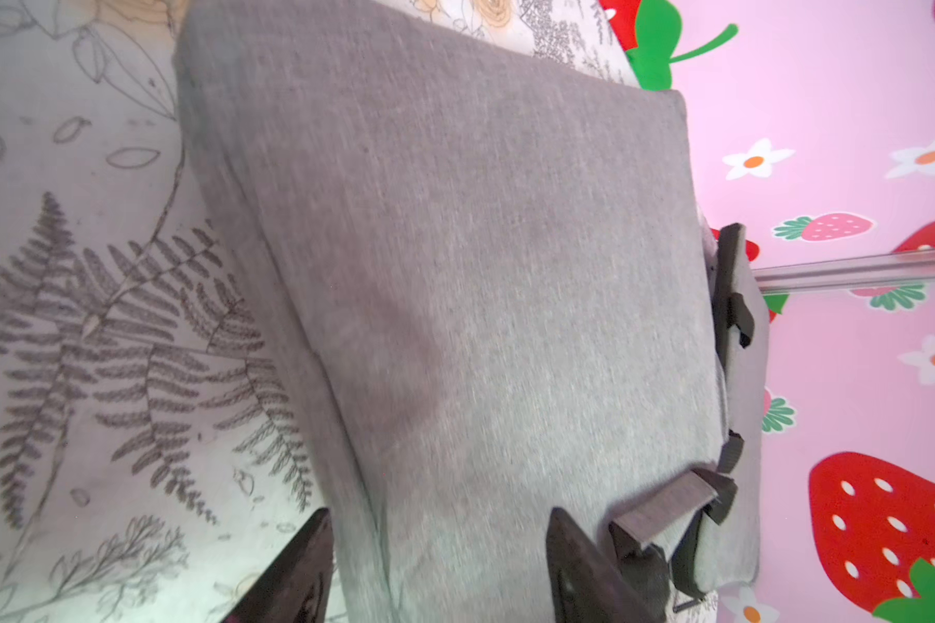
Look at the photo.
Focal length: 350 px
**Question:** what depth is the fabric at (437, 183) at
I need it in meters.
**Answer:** The fabric at (437, 183) has a depth from the camera of 0.129m.

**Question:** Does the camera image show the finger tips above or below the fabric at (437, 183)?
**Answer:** In the camera image, the finger tips are below the fabric at (437, 183).

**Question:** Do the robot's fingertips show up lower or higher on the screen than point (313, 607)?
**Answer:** The robot's fingertips are higher in the image.

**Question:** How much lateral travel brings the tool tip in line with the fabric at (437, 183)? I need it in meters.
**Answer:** The lateral shift required before the jaws line up with the fabric at (437, 183) is 0.003m left.

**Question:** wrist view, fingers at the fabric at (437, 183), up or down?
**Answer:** From the wrist cam's viewpoint, getting the tool on the fabric at (437, 183) means going up.

